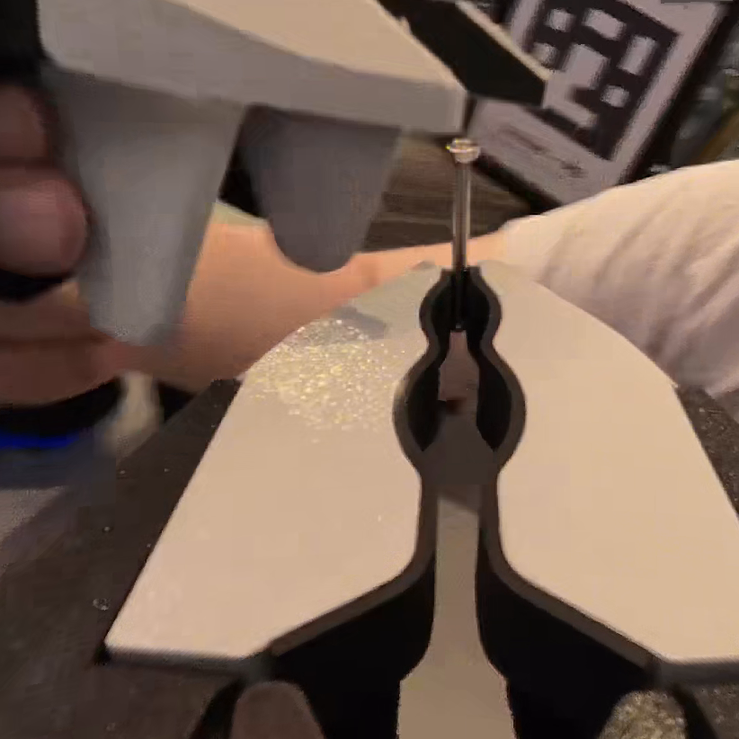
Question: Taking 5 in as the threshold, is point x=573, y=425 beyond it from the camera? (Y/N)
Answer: N.

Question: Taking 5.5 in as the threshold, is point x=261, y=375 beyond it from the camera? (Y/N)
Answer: N.

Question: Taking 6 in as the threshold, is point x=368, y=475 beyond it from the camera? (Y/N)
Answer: N.

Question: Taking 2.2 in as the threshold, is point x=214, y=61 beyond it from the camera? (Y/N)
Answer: Y.

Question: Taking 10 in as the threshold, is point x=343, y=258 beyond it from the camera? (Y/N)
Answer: N.

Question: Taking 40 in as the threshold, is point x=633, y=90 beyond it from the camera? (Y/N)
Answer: N.

